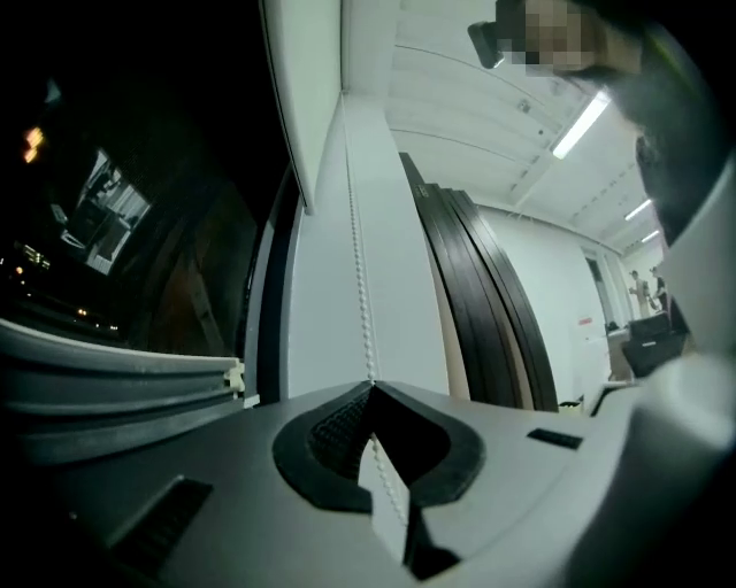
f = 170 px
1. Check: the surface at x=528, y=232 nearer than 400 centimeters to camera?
Yes.
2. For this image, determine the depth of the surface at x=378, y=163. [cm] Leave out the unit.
42.0
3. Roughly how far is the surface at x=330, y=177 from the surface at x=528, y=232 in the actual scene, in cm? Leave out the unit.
309.9
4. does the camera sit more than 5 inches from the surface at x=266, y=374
Yes.
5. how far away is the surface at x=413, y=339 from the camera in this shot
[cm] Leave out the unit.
27.2
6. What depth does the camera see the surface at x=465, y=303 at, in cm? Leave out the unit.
37.2
